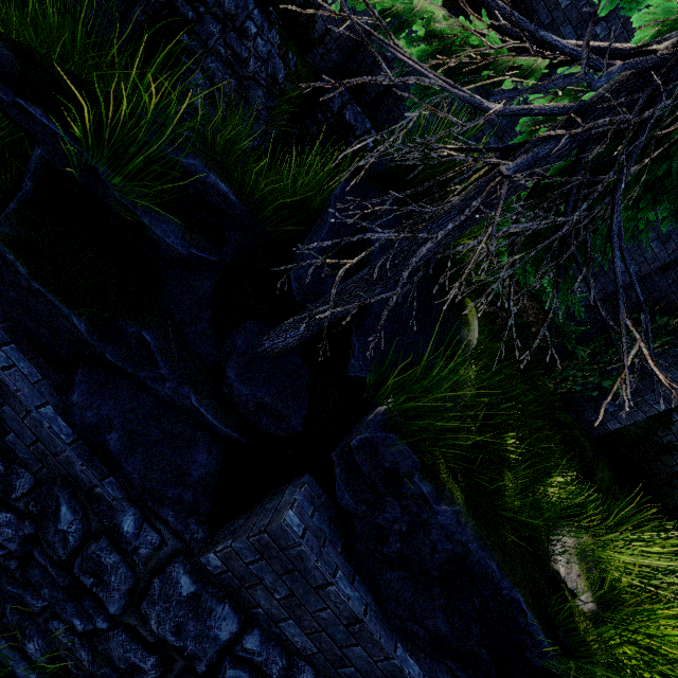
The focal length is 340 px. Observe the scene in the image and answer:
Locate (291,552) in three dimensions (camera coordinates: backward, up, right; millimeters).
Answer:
(-2365, -1489, -329)

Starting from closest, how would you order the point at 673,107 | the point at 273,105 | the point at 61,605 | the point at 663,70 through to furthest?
the point at 663,70 < the point at 673,107 < the point at 61,605 < the point at 273,105

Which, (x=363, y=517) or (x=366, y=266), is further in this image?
(x=366, y=266)

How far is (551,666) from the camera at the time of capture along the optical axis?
8.23 feet

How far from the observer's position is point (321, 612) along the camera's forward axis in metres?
2.48

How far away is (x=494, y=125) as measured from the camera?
735cm

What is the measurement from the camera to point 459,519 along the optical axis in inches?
95.7

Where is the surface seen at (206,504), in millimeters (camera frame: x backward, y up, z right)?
(-2930, -1433, -1149)

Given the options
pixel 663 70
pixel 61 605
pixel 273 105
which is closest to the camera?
pixel 663 70

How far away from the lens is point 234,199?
3.36 metres

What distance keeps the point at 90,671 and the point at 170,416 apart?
2.12 m

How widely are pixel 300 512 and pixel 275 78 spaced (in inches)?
266

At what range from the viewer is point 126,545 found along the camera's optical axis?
2650 mm

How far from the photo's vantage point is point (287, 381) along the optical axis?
9.87 feet

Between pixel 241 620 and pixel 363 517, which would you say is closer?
pixel 363 517

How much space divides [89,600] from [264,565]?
1.46 metres

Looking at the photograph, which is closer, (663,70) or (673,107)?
(663,70)

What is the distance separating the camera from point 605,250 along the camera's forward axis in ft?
8.89

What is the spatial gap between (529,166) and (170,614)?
4007 mm

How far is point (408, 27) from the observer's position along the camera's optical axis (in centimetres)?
221

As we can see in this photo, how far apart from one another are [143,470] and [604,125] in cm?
407

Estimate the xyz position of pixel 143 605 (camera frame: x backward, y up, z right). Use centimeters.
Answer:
(-258, -202, -149)

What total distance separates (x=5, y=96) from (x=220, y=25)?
4138 millimetres
